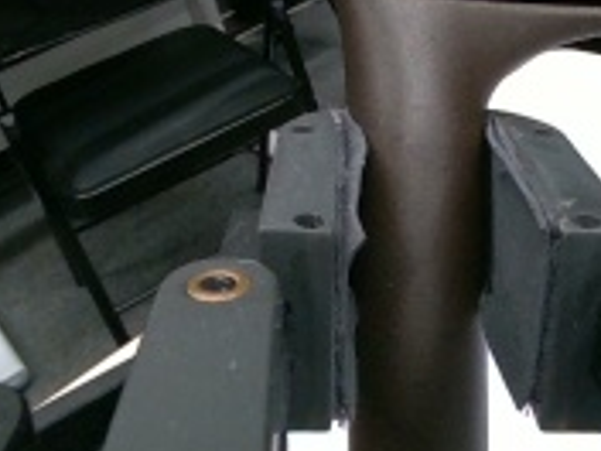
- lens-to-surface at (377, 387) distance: 4 inches.
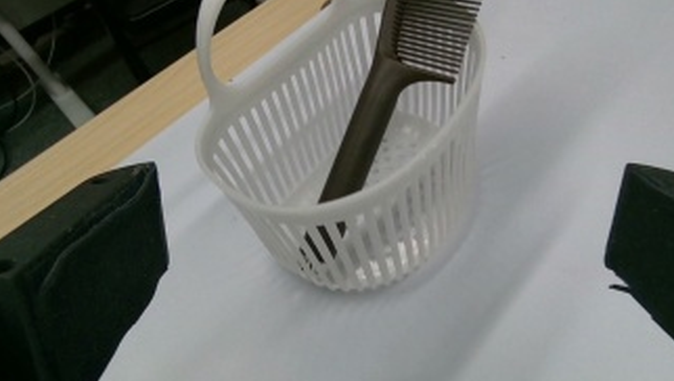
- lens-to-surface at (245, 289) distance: 10 inches.
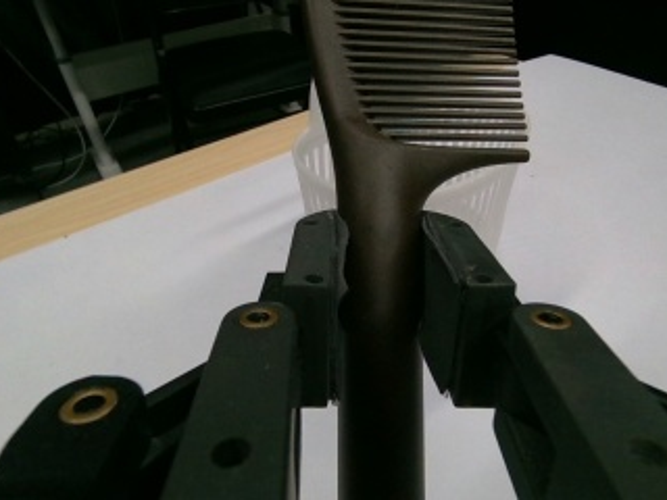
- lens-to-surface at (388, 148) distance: 4 inches.
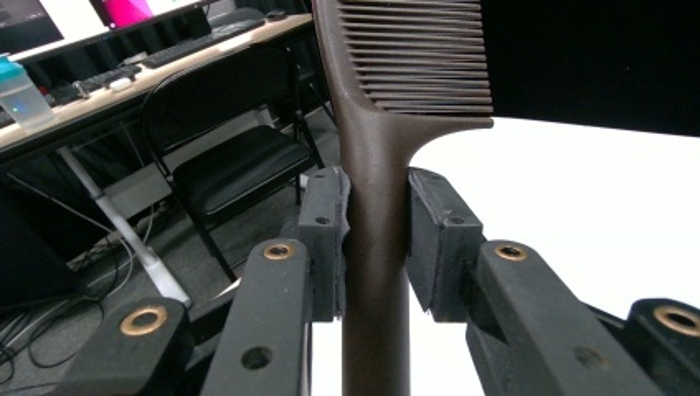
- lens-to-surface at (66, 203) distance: 57 inches.
